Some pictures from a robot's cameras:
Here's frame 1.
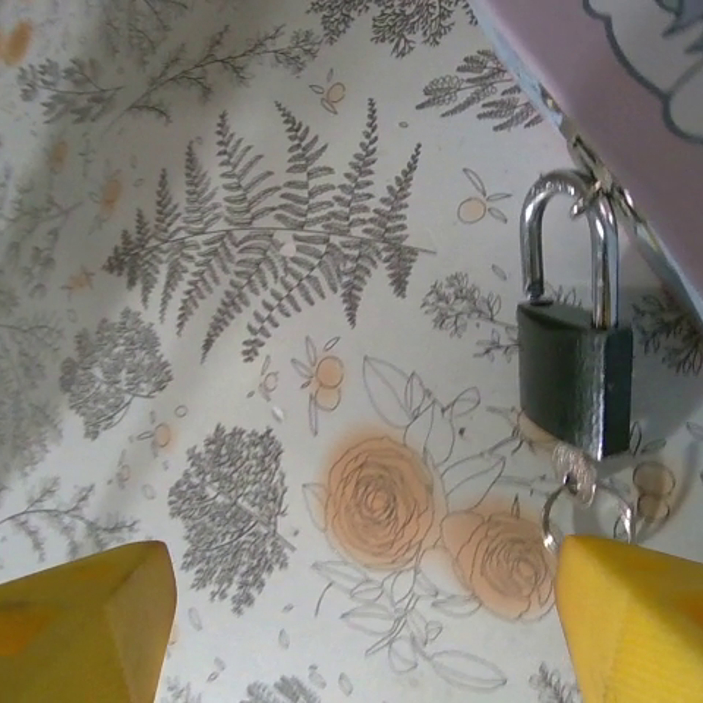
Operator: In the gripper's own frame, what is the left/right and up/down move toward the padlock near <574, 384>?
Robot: right: 4.5 centimeters and up: 1.3 centimeters
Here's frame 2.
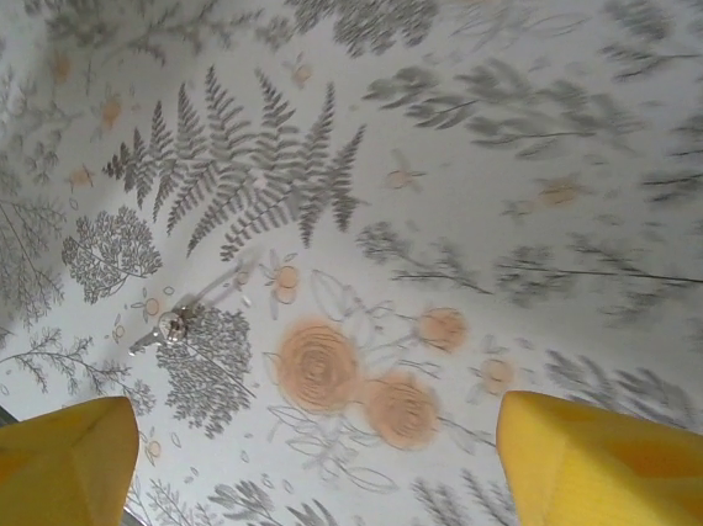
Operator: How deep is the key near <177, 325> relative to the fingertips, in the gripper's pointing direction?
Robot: 13.6 centimeters
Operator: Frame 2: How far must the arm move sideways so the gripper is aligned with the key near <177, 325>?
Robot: left: 6.9 centimeters
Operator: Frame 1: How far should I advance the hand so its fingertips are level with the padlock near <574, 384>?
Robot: 3.8 centimeters
